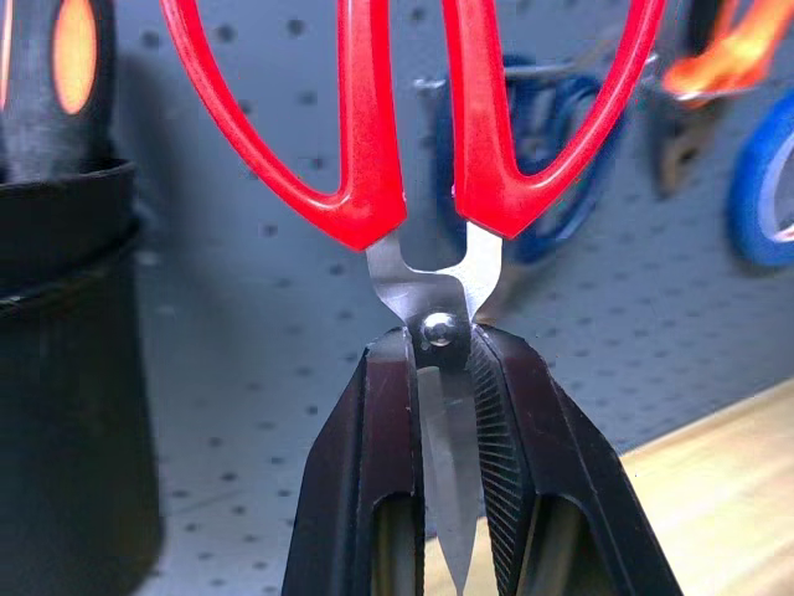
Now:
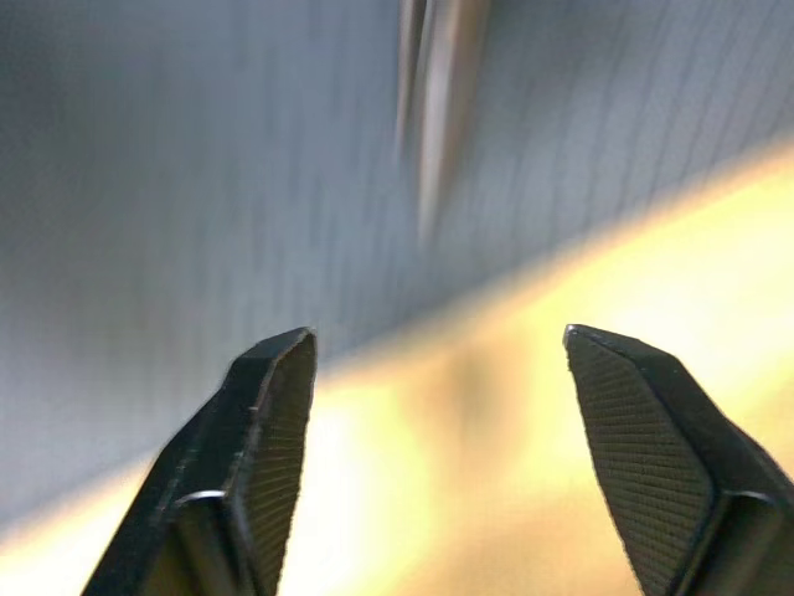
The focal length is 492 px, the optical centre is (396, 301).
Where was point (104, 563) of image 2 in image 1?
on the gripper
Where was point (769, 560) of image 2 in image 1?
on the gripper
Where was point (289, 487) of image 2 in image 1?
on the gripper
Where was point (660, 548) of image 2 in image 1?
on the gripper
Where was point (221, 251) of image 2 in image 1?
[273, 433]
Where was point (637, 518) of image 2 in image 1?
on the gripper
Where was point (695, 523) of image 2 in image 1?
on the gripper
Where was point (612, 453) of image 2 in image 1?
on the gripper
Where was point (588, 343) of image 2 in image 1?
on the gripper
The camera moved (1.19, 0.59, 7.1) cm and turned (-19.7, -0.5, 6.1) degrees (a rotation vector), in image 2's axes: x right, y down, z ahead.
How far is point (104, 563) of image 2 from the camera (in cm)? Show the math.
In image 1: it moves with the camera, so can't triangulate
Depth: about 5.6 cm
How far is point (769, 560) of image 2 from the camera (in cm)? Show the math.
In image 1: it moves with the camera, so can't triangulate
Depth: about 5.8 cm
